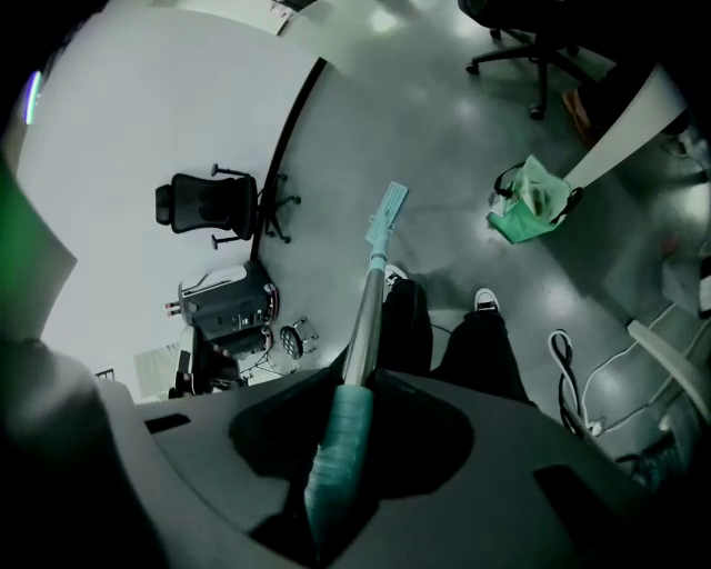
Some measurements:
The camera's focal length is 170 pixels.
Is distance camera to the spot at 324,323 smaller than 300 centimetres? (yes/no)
yes
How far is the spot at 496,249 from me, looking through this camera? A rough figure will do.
Around 59 centimetres.
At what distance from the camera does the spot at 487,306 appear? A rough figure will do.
I'd say 61 centimetres.
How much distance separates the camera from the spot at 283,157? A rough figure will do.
About 140 centimetres.
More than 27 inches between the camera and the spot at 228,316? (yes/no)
yes
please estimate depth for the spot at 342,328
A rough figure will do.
Somewhere near 129 centimetres.
